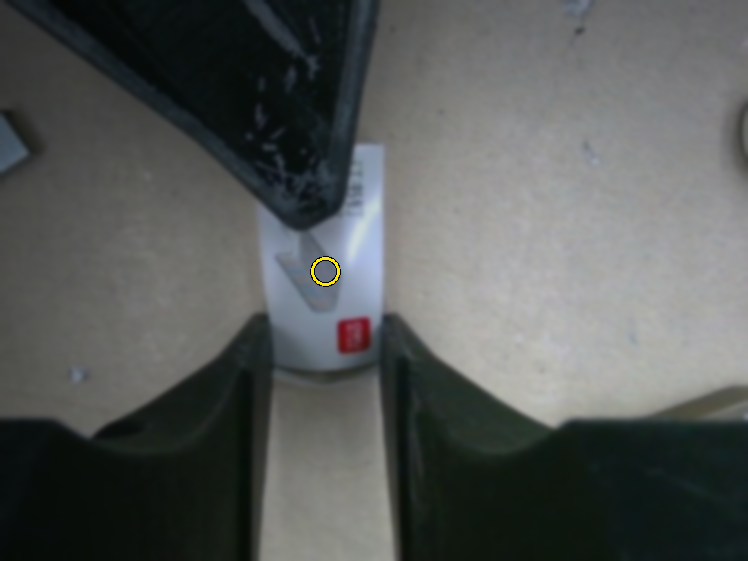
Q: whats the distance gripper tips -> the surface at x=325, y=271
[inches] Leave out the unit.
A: 0.9
